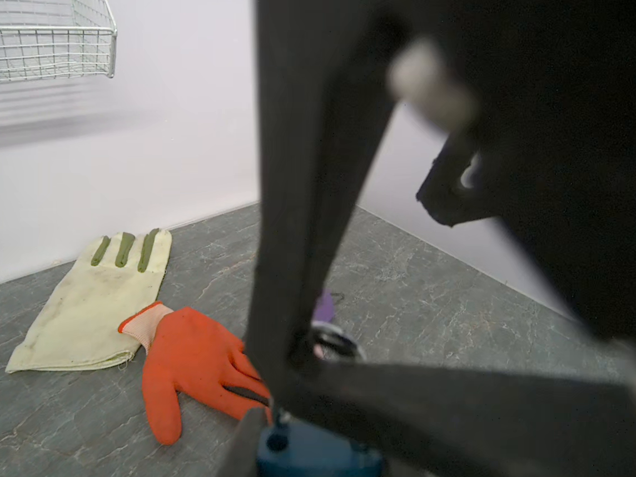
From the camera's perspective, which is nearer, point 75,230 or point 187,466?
point 187,466

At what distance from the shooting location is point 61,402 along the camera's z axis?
0.370m

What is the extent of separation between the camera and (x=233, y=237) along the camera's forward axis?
63.3 cm

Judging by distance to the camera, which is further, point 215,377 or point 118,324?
point 118,324

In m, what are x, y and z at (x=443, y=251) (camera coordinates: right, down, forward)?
(0.210, 0.018, 0.632)

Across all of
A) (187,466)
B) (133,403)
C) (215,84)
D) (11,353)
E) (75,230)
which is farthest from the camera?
(215,84)

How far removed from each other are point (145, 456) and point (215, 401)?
0.069m

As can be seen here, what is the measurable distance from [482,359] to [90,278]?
50.5cm

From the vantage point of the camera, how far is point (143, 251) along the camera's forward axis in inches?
21.97

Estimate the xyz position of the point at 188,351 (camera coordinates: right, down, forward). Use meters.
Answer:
(-0.137, 0.110, 0.400)

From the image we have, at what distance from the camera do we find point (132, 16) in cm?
52.1

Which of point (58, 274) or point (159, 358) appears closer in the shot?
point (159, 358)

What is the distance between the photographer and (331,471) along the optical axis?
7.2 centimetres

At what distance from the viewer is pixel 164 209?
2.169 feet

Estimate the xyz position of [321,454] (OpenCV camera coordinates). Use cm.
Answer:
(0.1, 3.9, 7.5)

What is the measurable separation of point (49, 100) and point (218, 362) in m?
0.414

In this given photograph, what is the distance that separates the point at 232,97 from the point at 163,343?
440mm

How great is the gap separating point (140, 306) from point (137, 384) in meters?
0.113

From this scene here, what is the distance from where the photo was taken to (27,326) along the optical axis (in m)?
0.447

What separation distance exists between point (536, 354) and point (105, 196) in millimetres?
642

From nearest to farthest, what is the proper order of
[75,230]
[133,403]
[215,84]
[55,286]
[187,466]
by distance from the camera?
1. [187,466]
2. [133,403]
3. [55,286]
4. [75,230]
5. [215,84]

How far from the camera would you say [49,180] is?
0.531 meters

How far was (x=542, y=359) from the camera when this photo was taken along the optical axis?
450mm
